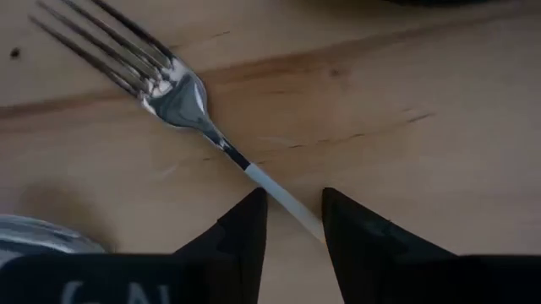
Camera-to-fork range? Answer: Somewhere near 0.093 m.
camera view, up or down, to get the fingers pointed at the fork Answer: Up, as the camera sees it.
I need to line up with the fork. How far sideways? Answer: It comes to 0.052 m left.
